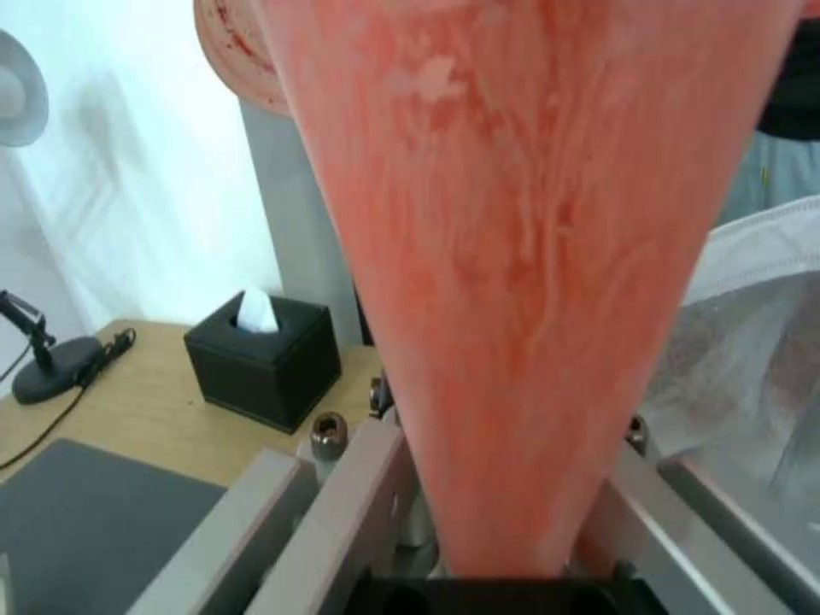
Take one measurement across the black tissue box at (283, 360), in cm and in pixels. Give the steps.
True size ≈ 22.6 cm
Endpoints: (196, 326), (334, 381)
Apparent size = √((334 − 196)² + (381 − 326)²) = 149 px
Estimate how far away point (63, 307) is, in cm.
103.6
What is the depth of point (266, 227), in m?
0.717
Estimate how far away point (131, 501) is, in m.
0.540
